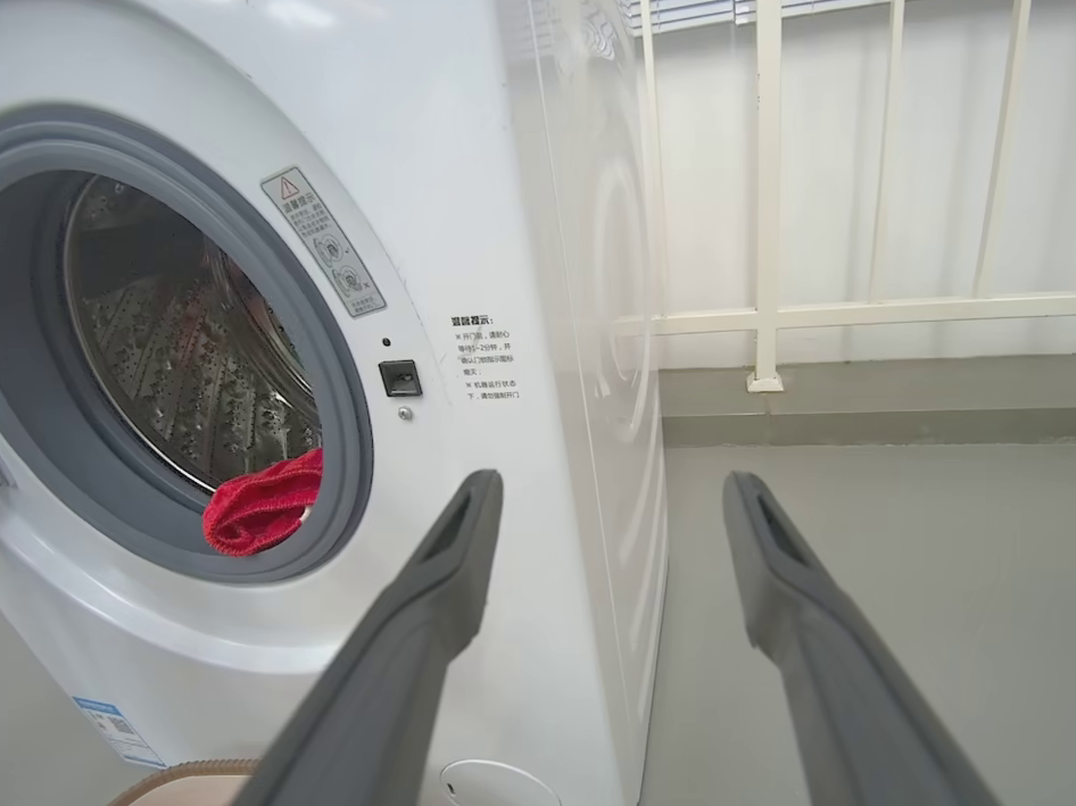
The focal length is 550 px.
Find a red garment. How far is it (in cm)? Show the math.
Position in the image: (258, 506)
Opposite edges: (256, 473), (280, 541)
Span in pixels = sqrt((280 - 256)**2 + (541 - 473)**2) = 72 px
True span ~ 5.4 cm
Distance from the camera = focal length * true span / span in pixels = 550 * 5.4 / 72 = 41.2 cm
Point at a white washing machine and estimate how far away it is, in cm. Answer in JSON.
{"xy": [258, 205], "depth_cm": 29.0}
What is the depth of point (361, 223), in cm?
28.1
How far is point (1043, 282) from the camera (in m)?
1.015
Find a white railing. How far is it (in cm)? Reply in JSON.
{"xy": [769, 318], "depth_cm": 103.5}
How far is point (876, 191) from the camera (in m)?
0.989
